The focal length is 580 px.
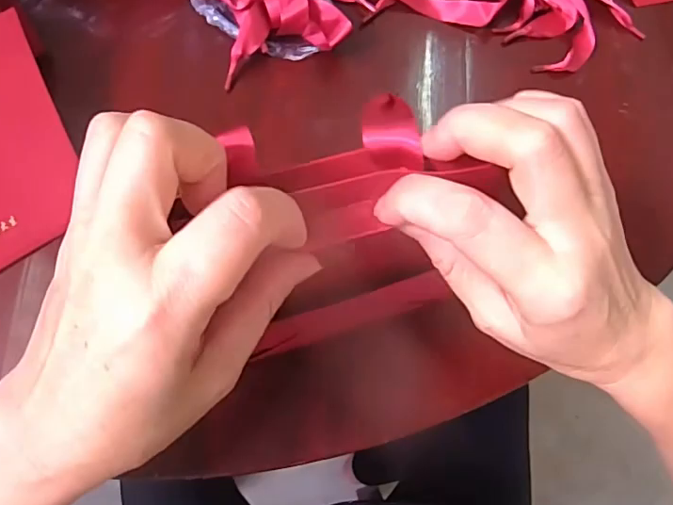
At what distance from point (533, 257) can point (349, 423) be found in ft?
0.556

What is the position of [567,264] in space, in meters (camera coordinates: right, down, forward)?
(0.073, 0.005, 0.175)

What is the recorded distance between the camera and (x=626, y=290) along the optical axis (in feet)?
0.672

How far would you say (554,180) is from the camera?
0.166 meters

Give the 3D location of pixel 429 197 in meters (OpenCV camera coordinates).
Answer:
(0.030, -0.017, 0.183)

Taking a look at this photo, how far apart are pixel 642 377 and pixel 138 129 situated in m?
0.216

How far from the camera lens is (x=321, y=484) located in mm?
1017

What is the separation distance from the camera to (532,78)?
400mm

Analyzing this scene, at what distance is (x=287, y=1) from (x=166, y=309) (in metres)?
0.275

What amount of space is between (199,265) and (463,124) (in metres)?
0.090

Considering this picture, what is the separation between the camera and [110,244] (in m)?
0.149

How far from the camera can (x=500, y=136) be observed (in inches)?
6.58

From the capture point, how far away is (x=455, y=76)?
0.392 m

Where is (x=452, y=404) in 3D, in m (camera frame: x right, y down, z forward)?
(0.063, 0.085, 0.311)

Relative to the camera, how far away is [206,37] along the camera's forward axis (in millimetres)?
390

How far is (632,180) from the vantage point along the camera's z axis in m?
0.378
